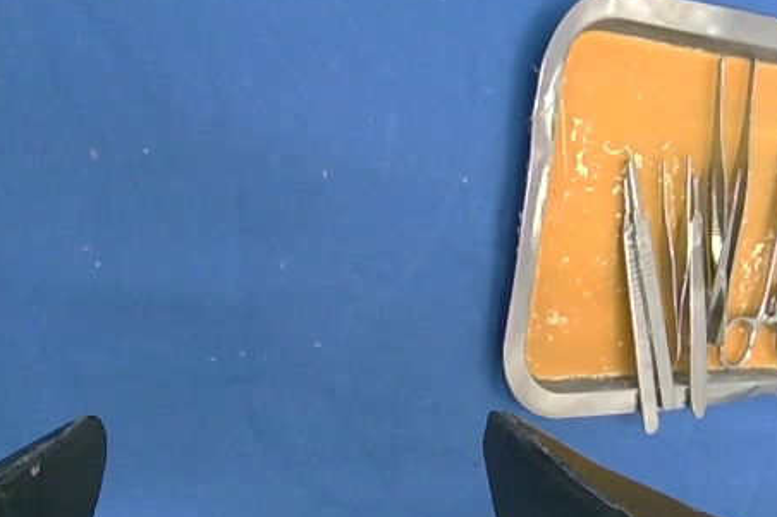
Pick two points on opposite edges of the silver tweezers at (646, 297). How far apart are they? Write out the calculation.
Physical size: about 12.3 cm
Opposite edges: (632, 162), (658, 406)
Size in pixels = sqrt((658 - 632)^2 + (406 - 162)^2) = 245 px
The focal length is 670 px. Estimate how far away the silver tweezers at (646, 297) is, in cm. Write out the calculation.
Depth = focal length * physical size / size in pixels = 670 * 12.3 / 245 = 33.6 cm
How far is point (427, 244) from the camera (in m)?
0.284
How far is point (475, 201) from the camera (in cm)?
28.7
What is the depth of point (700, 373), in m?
0.338
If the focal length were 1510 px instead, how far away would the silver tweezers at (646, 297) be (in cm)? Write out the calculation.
Depth = focal length * physical size / size in pixels = 1510 * 12.3 / 245 = 75.8 cm
